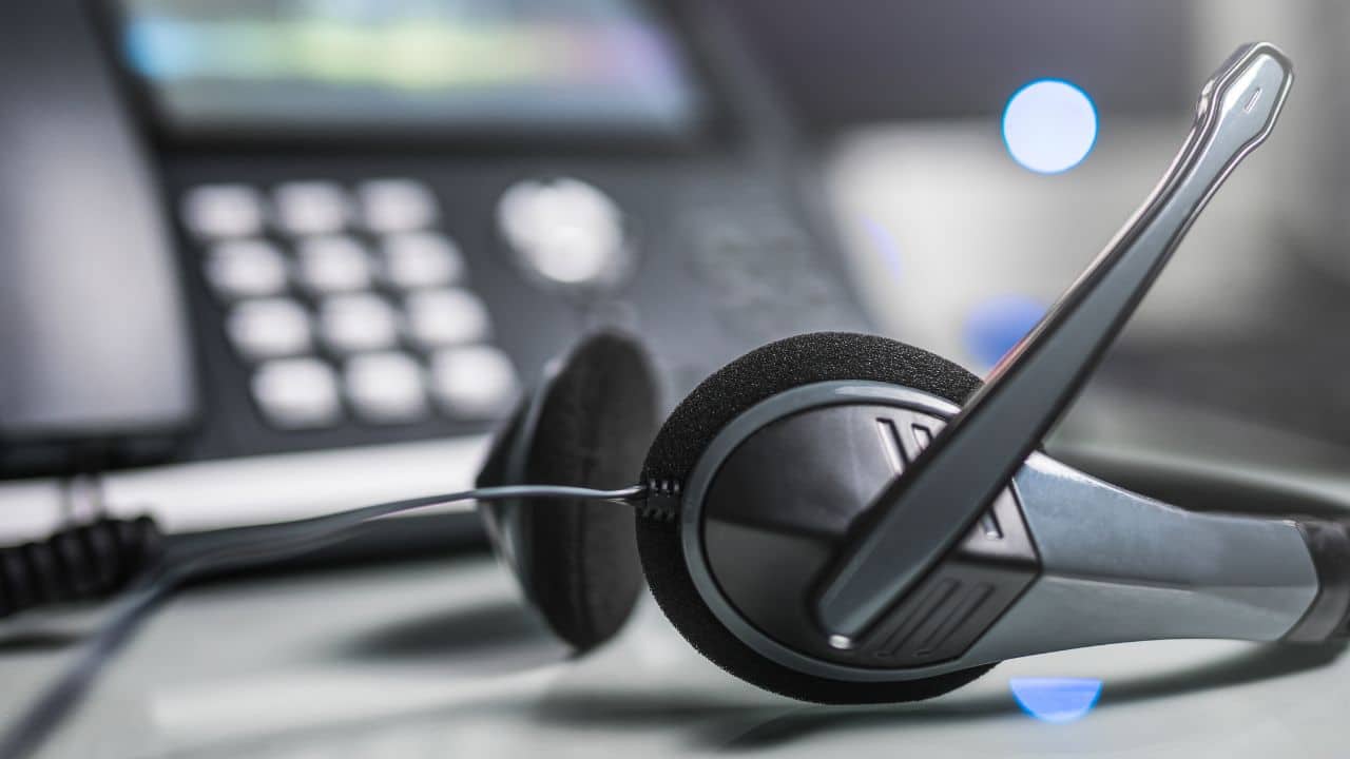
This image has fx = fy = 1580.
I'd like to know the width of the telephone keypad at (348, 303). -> 0.063 metres
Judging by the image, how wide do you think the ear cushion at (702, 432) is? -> 0.058 metres
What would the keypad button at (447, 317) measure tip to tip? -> 0.019 metres
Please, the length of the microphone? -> 0.103 metres
